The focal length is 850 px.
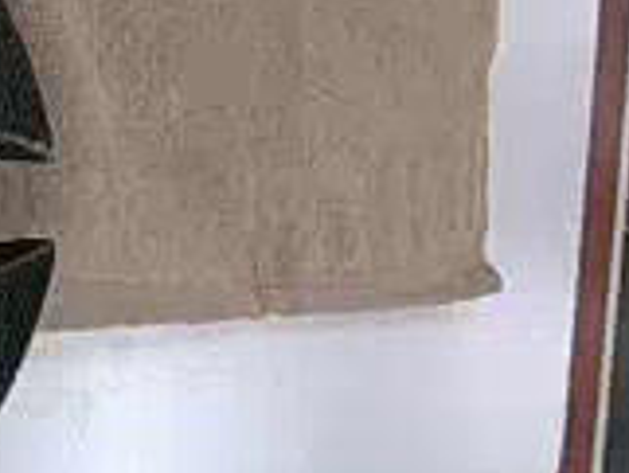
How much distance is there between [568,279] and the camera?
1.844 feet

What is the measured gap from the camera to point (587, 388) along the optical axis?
2850mm

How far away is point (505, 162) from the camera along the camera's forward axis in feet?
1.586

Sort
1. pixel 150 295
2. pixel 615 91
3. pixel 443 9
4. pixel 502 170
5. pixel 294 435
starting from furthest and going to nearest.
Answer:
1. pixel 615 91
2. pixel 502 170
3. pixel 443 9
4. pixel 294 435
5. pixel 150 295

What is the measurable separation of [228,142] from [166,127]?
0.093ft

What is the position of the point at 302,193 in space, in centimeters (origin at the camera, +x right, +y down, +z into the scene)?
(-0.5, -1.8, 34.5)

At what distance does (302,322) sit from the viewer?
35.4 cm

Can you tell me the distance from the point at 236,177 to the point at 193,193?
0.069ft

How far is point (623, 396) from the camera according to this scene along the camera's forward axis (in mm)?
3131

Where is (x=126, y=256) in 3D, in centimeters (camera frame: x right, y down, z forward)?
(-6.2, 0.6, 28.5)

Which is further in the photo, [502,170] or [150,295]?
[502,170]

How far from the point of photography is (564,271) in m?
0.559

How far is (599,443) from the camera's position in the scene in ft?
9.792

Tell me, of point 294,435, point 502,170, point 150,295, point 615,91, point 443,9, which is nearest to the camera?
point 150,295

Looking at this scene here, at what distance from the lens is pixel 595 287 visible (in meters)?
2.825

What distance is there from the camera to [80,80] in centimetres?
26.2

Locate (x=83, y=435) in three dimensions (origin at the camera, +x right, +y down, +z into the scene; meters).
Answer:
(-0.074, 0.064, 0.278)

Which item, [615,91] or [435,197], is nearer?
[435,197]

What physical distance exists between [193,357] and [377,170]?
12.6 cm

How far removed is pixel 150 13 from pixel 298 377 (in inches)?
6.25

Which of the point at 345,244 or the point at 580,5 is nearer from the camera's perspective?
the point at 345,244

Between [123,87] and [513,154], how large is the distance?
0.909ft

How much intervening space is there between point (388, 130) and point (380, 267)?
0.063 metres
